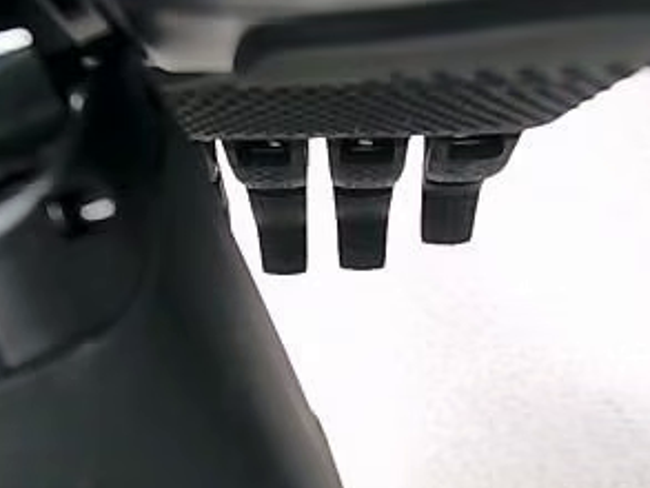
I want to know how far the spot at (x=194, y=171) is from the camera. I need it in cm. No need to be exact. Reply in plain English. The estimated depth of the spot at (x=194, y=171) from the camera is 7 cm.
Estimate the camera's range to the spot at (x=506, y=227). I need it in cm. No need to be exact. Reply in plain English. The spot at (x=506, y=227) appears at a camera distance of 67 cm.
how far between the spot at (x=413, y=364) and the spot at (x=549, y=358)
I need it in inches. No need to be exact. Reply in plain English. Straight-line distance, the spot at (x=413, y=364) to the spot at (x=549, y=358): 5 in.
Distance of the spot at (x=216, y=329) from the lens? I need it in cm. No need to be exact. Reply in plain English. The estimated depth of the spot at (x=216, y=329) from the camera is 7 cm.
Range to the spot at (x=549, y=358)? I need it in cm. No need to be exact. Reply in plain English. In this image, the depth of the spot at (x=549, y=358) is roughly 62 cm.
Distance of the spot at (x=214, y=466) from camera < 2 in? no
